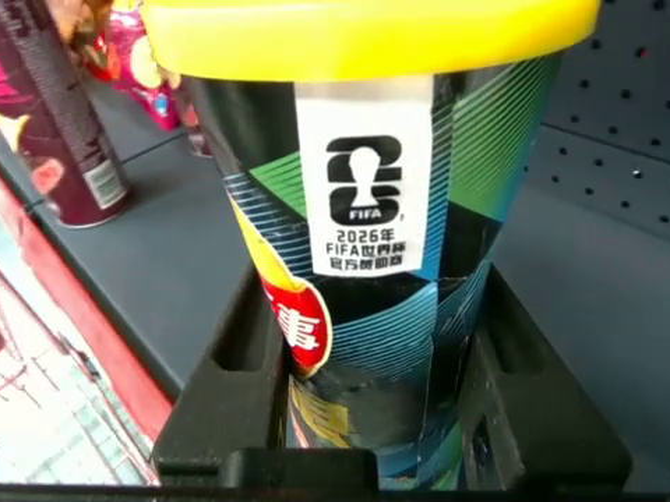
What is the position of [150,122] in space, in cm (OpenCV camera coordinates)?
(-19.4, -13.6, 48.3)

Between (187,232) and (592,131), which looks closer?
(592,131)

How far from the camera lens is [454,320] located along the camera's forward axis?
3.25 inches

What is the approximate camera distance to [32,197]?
1.289ft

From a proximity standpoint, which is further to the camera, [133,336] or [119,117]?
[119,117]

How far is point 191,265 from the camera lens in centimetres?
31.7

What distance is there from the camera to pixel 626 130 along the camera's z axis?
0.935ft

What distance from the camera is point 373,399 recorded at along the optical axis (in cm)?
9.1

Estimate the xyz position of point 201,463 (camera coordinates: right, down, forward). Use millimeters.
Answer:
(-20, 31, 68)

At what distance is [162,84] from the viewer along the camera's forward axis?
46.1cm

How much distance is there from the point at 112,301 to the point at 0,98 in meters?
0.146

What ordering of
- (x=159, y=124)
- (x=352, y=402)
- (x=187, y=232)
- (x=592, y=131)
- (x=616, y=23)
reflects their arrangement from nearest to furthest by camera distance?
(x=352, y=402), (x=616, y=23), (x=592, y=131), (x=187, y=232), (x=159, y=124)

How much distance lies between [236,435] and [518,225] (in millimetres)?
294

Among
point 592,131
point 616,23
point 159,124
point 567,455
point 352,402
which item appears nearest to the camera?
point 567,455

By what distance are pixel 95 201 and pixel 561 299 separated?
33.4 cm

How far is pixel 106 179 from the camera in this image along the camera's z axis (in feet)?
1.166

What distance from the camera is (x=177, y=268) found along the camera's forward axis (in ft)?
1.036

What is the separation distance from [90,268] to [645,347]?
1.137 feet

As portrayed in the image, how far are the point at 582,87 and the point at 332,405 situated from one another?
28.5 cm

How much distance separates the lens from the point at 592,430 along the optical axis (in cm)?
7.3

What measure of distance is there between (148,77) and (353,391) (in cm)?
46.7

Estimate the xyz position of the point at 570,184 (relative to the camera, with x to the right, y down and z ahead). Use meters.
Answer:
(0.165, -0.047, 0.326)

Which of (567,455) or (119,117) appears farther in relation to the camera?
(119,117)
